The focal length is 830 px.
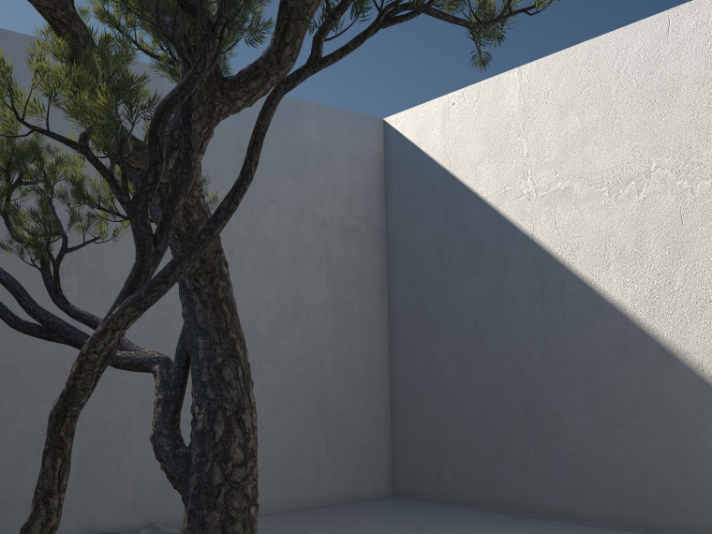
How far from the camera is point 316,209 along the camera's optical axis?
5.71 metres

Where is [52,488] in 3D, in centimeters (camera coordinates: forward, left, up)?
(140, 53, -38)

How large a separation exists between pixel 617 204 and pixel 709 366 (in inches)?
40.3

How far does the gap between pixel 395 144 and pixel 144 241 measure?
4.93 meters

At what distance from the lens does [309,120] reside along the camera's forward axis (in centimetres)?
577

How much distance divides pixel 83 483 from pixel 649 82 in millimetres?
3756

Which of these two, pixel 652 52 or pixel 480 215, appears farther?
pixel 480 215

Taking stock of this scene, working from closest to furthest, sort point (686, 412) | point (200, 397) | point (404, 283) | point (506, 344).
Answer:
point (200, 397), point (686, 412), point (506, 344), point (404, 283)

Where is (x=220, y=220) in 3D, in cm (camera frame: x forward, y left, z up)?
(122, 20, 7)

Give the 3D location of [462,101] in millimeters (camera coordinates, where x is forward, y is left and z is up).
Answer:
(5619, -702, 1087)

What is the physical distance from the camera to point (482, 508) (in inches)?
205

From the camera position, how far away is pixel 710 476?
4117 millimetres

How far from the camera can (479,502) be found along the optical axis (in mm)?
5240

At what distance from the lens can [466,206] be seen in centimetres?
553

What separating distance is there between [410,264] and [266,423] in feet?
5.05

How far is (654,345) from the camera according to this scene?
174 inches

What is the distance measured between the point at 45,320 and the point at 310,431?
3.65m

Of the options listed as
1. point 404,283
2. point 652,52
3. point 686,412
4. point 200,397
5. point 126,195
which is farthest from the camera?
point 404,283

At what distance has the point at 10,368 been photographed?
14.0 feet

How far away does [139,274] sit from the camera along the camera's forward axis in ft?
4.19

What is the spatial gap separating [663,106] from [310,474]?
308cm

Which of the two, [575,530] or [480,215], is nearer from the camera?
[575,530]
